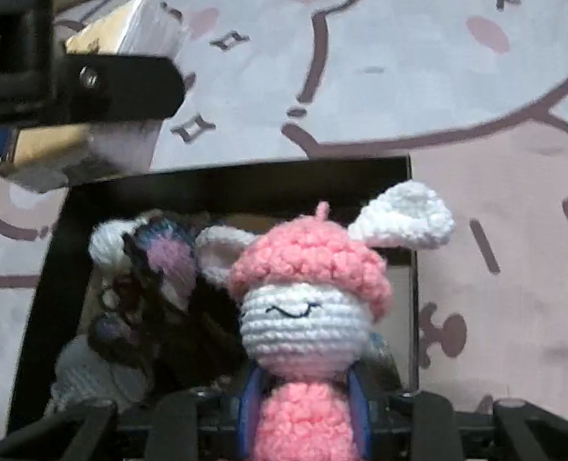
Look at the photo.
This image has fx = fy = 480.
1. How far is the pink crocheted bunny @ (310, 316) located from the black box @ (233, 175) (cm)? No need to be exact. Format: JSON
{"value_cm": 16}
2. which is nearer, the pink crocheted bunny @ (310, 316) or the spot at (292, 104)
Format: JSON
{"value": "pink crocheted bunny @ (310, 316)"}
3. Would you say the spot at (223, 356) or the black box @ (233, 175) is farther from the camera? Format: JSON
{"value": "black box @ (233, 175)"}
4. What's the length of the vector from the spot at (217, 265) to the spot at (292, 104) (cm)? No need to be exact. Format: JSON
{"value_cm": 22}
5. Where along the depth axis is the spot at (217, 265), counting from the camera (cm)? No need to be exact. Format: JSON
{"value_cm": 15}
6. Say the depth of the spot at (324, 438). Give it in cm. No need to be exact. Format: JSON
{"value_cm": 10}
